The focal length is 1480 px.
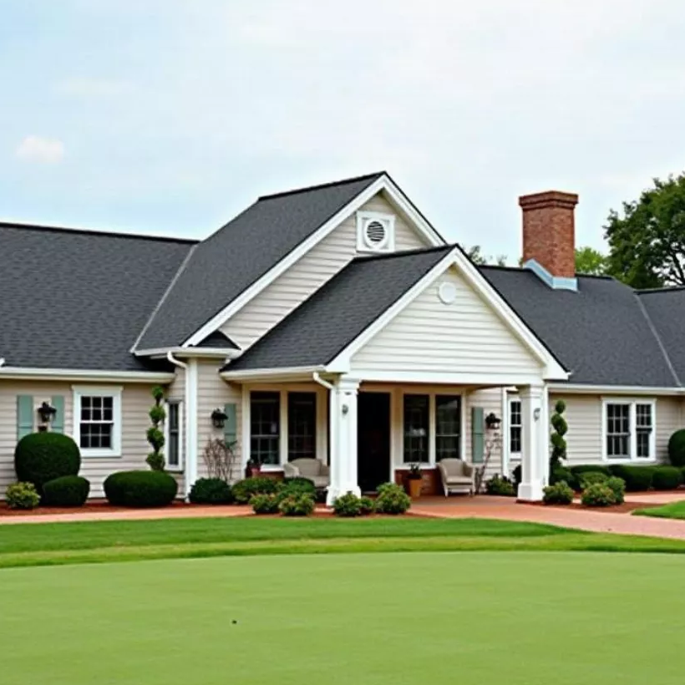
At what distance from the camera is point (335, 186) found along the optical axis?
3385 cm

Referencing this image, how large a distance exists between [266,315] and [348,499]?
5892mm

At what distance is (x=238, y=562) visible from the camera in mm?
17855

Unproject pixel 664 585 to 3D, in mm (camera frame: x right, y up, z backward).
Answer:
(3292, -2481, -15074)

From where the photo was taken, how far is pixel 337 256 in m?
32.4

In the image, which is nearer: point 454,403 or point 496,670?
point 496,670

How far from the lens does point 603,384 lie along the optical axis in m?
37.3

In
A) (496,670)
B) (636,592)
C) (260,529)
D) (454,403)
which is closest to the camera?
(496,670)

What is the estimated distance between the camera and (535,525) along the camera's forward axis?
23876 mm

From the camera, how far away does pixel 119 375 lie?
2997cm

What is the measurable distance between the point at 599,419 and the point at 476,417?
5.39 meters

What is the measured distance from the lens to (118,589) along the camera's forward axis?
14662 mm

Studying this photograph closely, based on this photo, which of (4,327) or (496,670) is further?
(4,327)

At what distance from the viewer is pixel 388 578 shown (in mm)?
15704

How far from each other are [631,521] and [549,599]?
488 inches

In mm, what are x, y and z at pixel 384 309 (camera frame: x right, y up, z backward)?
(813, 634, -28552)

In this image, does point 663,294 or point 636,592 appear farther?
point 663,294

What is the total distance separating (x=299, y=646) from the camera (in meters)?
10.8

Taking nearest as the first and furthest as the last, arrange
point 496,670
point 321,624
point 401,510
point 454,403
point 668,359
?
1. point 496,670
2. point 321,624
3. point 401,510
4. point 454,403
5. point 668,359

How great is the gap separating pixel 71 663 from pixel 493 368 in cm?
2097

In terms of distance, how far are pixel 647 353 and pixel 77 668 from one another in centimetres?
3199

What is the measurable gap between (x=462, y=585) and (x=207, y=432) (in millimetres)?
15624

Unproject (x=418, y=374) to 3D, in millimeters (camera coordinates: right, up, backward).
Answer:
(1485, -632, -29099)
